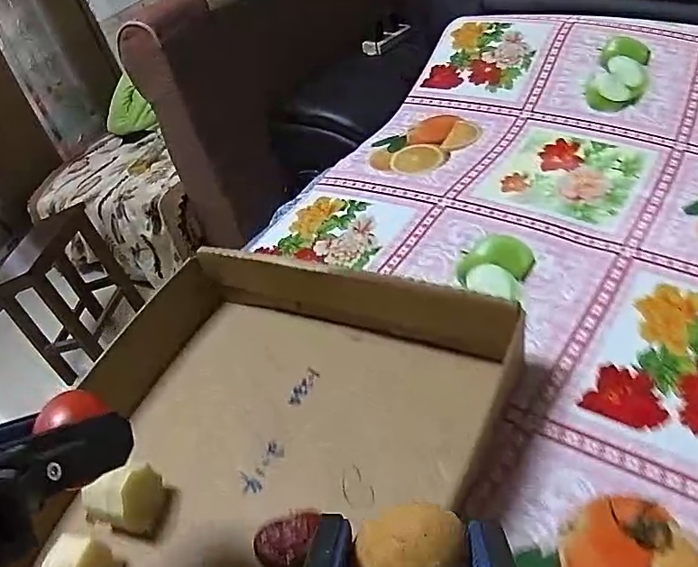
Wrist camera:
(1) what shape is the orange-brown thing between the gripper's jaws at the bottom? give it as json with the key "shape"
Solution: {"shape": "round"}
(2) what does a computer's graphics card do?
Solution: it handles the work of drawing images and video for the screen.
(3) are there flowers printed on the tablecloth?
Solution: yes, there are
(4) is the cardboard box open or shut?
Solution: the cardboard box is open at the top.
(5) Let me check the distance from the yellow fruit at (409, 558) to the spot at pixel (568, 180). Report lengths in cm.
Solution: 30.4 cm
